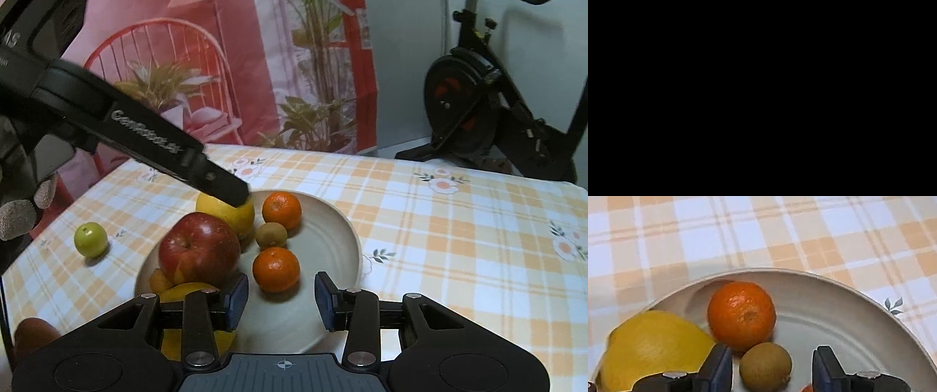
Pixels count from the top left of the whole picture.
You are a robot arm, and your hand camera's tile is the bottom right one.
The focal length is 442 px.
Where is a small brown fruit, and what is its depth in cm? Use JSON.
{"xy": [765, 368], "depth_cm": 22.5}
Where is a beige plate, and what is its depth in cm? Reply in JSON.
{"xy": [898, 342], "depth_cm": 24.9}
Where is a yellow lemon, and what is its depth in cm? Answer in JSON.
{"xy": [650, 354], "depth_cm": 19.0}
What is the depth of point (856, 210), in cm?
33.5
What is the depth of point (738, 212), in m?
0.320
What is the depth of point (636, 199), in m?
0.317
